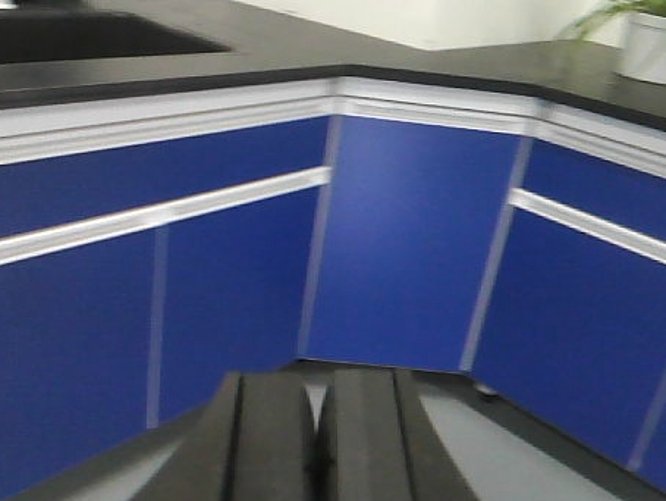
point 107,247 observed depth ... 3.7 ft
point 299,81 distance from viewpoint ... 4.1 ft
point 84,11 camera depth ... 5.0 ft
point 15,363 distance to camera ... 3.5 ft
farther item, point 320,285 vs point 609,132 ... point 320,285
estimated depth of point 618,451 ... 4.9 ft
